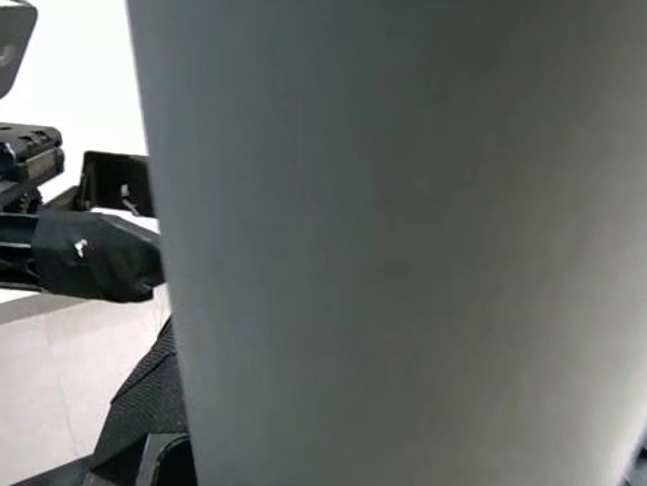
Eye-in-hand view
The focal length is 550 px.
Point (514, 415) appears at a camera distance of 0.052 m.
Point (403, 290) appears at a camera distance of 0.046 m.
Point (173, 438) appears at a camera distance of 0.067 m.
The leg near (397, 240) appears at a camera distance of 0.045 m.
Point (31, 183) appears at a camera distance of 0.204 m.
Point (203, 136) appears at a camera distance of 0.046 m.
